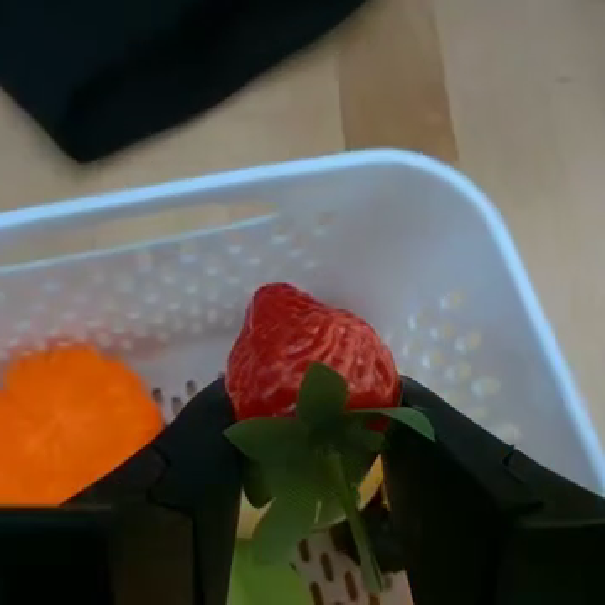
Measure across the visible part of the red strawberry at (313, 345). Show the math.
Real span: about 2.5 cm
Edges: (231, 353), (382, 340)
Span in the image = sqrt((382 - 231)^2 + (353 - 340)^2) = 152 px
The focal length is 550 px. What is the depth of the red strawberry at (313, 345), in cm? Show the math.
Distance from the camera = focal length * real span / span in the image = 550 * 2.5 / 152 = 9.0 cm
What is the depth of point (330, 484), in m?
0.082
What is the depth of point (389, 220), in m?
0.131
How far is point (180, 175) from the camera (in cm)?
20.4
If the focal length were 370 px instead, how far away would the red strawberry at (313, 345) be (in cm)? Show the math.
Distance from the camera = focal length * real span / span in the image = 370 * 2.5 / 152 = 6.1 cm
